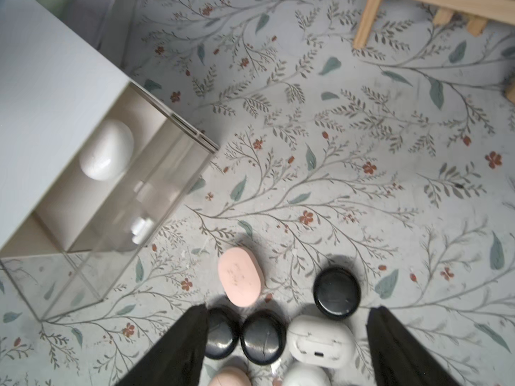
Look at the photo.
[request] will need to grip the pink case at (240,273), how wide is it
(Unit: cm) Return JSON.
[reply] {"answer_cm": 4.4}
